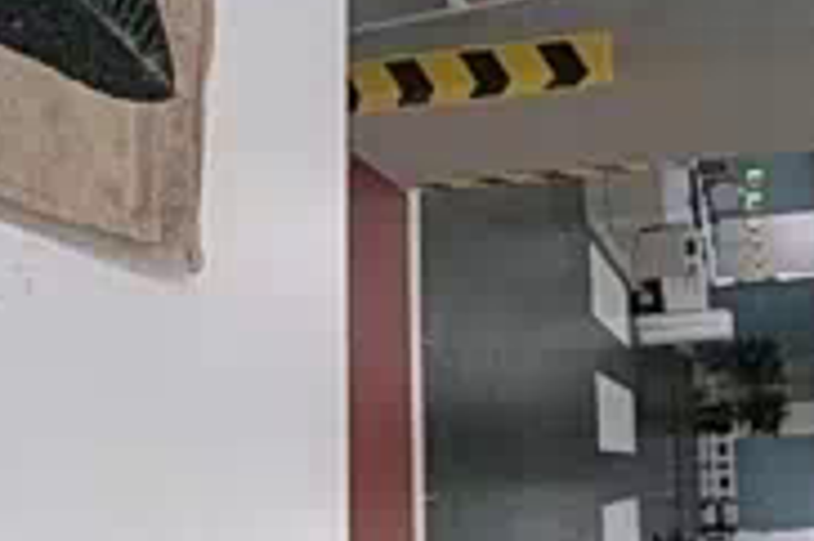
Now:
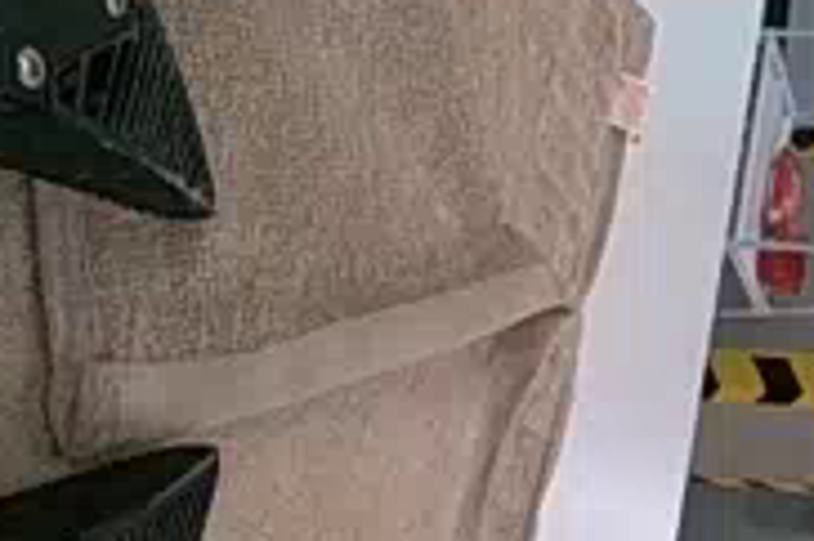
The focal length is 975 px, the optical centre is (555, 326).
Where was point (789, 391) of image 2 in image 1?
[498, 81]
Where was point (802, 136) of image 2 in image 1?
out of view
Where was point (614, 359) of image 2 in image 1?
out of view
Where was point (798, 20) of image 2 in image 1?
out of view
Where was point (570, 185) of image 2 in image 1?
out of view
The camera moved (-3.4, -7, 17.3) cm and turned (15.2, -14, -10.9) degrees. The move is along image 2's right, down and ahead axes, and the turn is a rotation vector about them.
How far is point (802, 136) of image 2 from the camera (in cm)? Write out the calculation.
Same point in image 1: out of view, so can't triangulate
Depth by eye ≈ 241.0 cm
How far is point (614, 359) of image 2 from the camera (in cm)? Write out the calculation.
Same point in image 1: out of view, so can't triangulate
Depth by eye ≈ 45.1 cm
